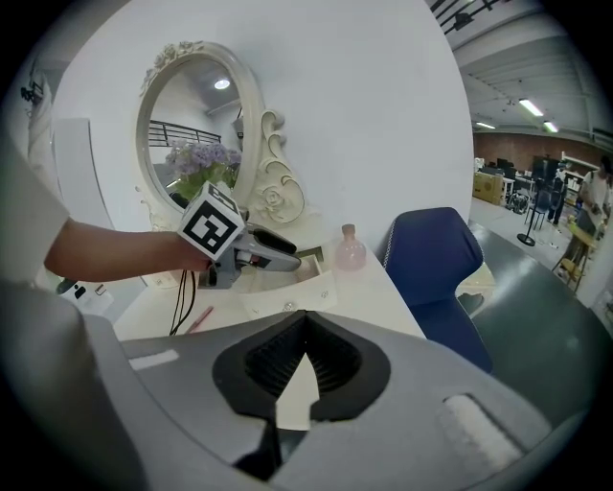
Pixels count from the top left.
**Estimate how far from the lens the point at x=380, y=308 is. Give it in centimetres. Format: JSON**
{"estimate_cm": 23.5}

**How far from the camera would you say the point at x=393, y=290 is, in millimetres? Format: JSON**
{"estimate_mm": 259}

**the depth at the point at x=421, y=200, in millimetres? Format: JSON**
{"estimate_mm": 420}

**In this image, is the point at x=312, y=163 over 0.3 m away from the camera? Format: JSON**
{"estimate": true}

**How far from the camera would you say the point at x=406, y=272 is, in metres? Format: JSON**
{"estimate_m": 0.431}

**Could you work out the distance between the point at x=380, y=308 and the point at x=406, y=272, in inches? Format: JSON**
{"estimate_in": 11.2}

